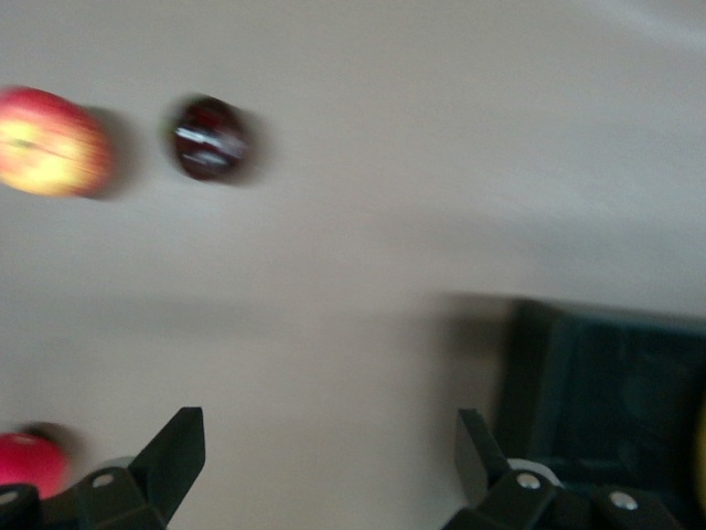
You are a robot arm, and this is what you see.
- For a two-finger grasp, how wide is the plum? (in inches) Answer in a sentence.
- The plum has a width of 2.1 inches.
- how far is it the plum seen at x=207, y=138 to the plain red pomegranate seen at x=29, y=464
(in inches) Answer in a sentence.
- In the real scene, the plum and the plain red pomegranate are separated by 11.6 inches, point to point.
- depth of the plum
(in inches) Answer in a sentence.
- The range from the camera to the plum is 11.7 inches.
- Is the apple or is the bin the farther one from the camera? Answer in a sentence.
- Between the apple and the bin, the one lying at greater depth is the bin.
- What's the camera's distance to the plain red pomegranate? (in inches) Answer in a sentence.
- The plain red pomegranate appears at a camera distance of 13.3 inches.
